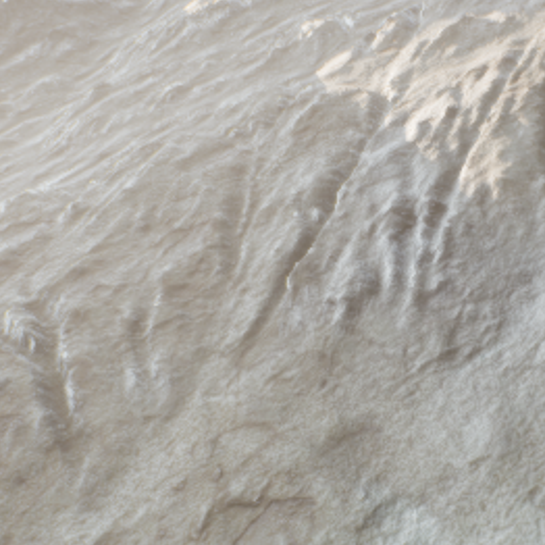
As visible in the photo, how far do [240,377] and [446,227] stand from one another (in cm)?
964

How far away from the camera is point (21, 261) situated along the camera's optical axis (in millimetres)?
40209

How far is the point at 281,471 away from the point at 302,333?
6515 millimetres

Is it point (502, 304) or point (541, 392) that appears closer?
point (541, 392)

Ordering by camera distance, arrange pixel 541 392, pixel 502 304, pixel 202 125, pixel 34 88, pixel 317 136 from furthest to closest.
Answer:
pixel 34 88 > pixel 202 125 > pixel 317 136 > pixel 502 304 > pixel 541 392

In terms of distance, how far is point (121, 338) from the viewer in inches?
1169

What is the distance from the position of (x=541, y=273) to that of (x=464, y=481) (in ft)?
27.8

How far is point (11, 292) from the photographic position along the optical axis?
1451 inches

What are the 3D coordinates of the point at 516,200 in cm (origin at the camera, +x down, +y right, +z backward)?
(-280, 945, -2457)

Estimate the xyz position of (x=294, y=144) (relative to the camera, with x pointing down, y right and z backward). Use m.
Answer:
(-7.29, 1.52, -39.17)

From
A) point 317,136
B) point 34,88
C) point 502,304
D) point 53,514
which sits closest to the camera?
point 502,304

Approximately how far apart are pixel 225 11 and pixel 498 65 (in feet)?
160

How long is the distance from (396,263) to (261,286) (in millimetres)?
6337

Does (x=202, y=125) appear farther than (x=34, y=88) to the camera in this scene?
No

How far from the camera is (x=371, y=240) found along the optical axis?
27.4 metres

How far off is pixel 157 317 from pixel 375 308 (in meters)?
10.2

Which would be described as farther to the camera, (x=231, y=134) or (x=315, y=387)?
(x=231, y=134)

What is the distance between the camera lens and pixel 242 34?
71.4 meters

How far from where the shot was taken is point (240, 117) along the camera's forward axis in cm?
4797

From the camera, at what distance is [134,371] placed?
27550mm

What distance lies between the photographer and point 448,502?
53.8ft

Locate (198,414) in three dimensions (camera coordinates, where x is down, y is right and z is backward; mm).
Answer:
(5041, -2412, -24172)

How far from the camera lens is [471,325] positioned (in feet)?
70.4
